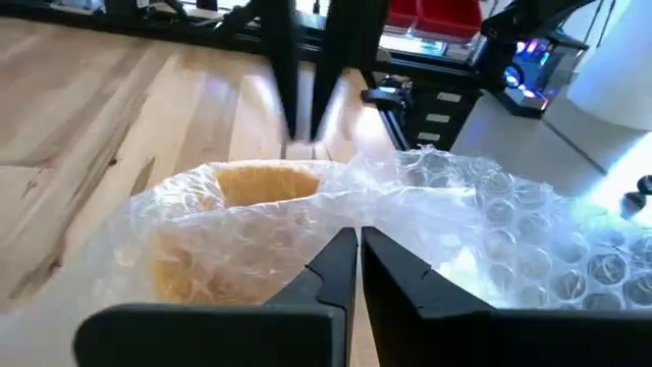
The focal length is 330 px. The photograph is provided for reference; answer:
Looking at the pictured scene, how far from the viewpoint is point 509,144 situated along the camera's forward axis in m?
2.142

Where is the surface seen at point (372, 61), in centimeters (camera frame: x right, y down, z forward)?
(7.2, -21.0, 55.0)

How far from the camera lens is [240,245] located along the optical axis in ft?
0.421

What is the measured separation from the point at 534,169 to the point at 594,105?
1373 mm

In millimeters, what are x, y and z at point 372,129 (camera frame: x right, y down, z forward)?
(54, -72, 416)

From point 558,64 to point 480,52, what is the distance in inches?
91.99

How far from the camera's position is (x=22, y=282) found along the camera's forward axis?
0.643 ft

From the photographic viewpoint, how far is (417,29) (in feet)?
9.062

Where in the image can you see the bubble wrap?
(346, 209)

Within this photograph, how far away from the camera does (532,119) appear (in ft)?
8.296

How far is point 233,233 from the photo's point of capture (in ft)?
0.422

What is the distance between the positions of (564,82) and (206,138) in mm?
3031

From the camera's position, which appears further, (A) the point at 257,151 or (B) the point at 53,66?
(B) the point at 53,66

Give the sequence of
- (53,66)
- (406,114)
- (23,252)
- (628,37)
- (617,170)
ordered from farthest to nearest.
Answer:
(628,37)
(617,170)
(406,114)
(53,66)
(23,252)

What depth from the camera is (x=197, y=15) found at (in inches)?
20.54

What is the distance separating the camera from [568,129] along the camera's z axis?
2504 mm

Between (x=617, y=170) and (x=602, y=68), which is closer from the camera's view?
(x=617, y=170)

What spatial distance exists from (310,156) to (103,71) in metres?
0.286
